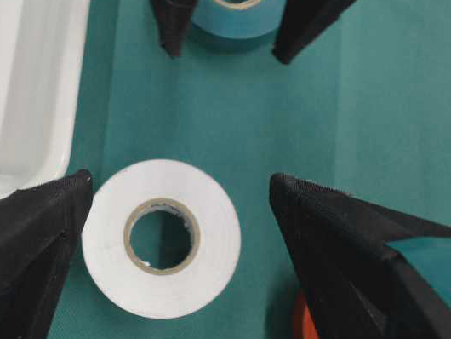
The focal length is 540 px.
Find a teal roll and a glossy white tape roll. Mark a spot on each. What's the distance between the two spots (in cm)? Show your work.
Teal roll: pixel (253, 18), depth: about 29.4 cm
Glossy white tape roll: pixel (174, 186), depth: about 26.3 cm
Offset across the image: about 10.0 cm
Depth offset = 29.4 - 26.3 = 3.1 cm
Distance = sqrt(offset across the image^2 + depth offset^2) = sqrt(10.0^2 + 3.1^2) = 10.5 cm
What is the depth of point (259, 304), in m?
0.271
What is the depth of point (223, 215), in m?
0.262
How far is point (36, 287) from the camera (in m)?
0.133
